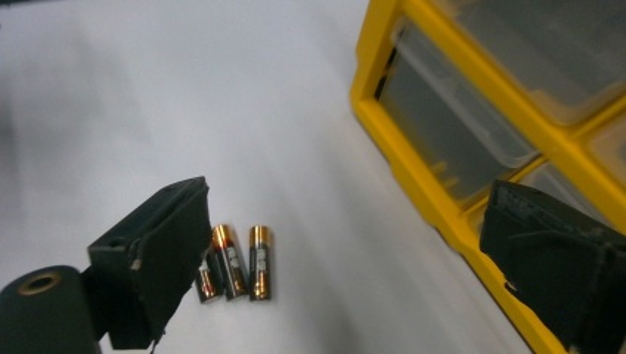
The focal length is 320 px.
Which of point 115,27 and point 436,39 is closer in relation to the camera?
point 436,39

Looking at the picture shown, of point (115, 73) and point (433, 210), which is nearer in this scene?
point (433, 210)

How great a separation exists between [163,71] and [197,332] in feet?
0.73

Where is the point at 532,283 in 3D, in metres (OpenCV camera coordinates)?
(0.052, 0.025, 0.075)

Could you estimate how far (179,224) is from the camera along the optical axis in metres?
0.08

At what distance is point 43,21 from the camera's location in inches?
11.83

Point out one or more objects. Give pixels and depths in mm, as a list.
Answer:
- batteries [231, 264]: 207 mm

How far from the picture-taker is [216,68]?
30.1 centimetres

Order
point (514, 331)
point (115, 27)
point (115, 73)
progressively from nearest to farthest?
point (514, 331) < point (115, 73) < point (115, 27)

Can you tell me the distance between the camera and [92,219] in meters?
0.22

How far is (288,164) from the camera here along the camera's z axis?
262 mm

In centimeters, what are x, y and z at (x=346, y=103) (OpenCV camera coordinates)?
(3.1, -6.8, 30.0)

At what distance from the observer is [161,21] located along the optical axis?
0.32m

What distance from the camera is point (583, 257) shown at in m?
0.06

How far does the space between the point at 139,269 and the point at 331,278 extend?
17.6cm

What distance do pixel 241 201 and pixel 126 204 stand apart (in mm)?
81

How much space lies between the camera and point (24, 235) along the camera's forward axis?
211 mm

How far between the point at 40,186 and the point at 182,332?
14.8cm
